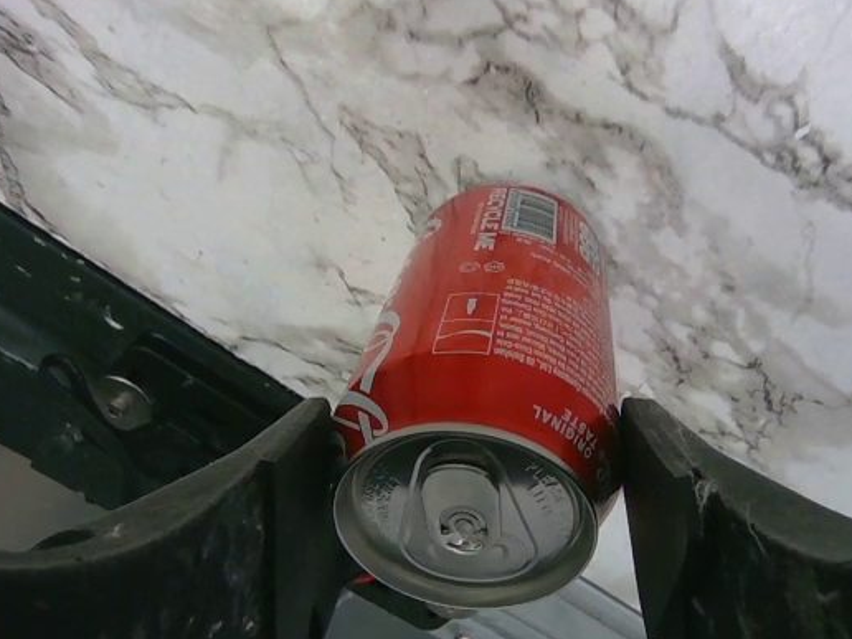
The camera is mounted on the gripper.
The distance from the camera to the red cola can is 12.9cm.
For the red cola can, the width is 6.0cm.
